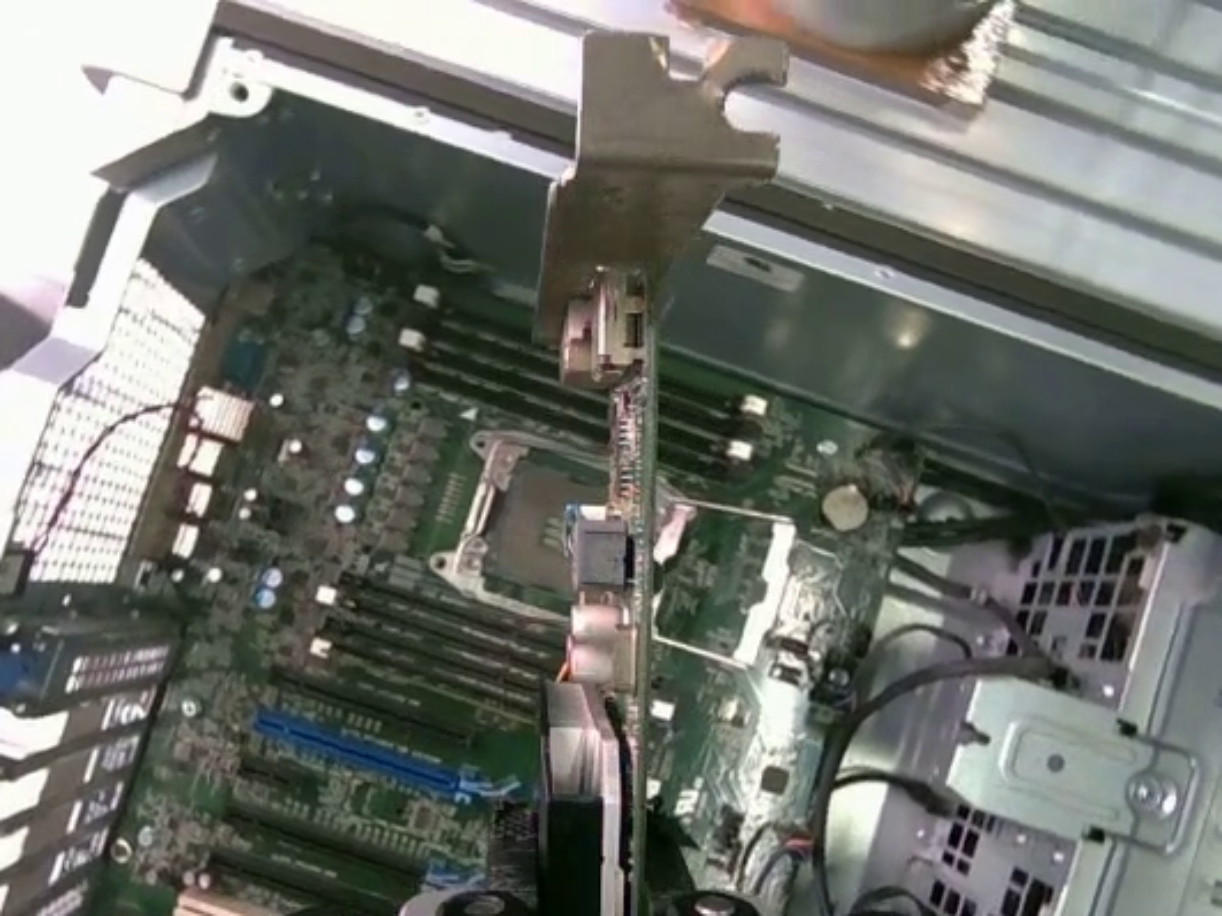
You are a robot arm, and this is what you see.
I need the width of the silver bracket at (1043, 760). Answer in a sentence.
A grasp on the silver bracket at (1043, 760) requires a jaw opening of about 4.8 cm.
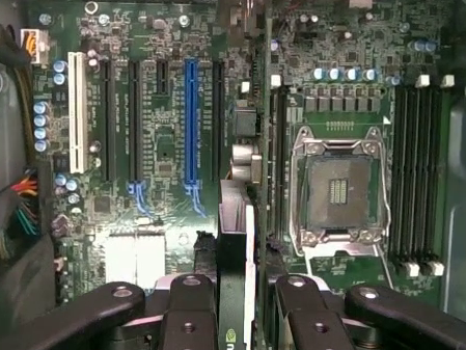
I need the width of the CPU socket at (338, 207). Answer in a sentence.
A grasp on the CPU socket at (338, 207) requires a jaw opening of about 7.7 cm.
